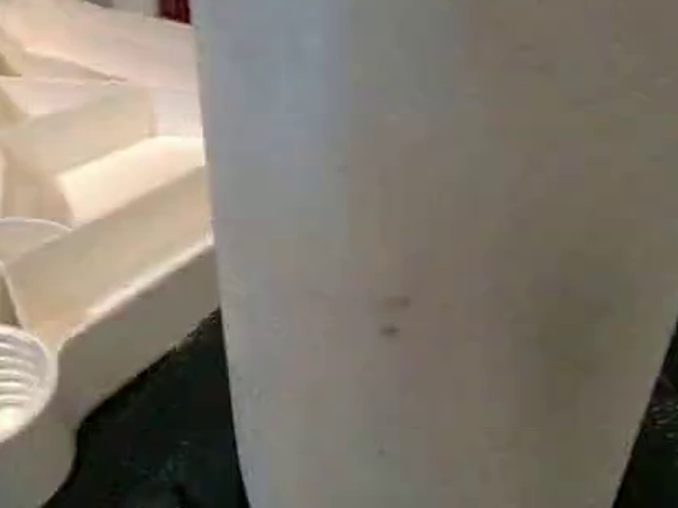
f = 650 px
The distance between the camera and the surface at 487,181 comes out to 0.05 metres.
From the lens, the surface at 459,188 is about 0.05 metres away.
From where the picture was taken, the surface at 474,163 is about 0.05 metres away.
